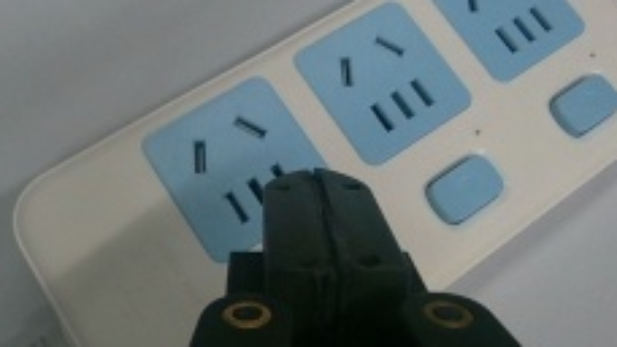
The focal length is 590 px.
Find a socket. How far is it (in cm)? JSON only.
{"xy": [234, 158], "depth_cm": 13.5}
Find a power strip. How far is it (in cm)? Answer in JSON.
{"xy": [93, 223], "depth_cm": 12.8}
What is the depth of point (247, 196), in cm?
13.3
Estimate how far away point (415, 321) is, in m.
0.072
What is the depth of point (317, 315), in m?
0.079
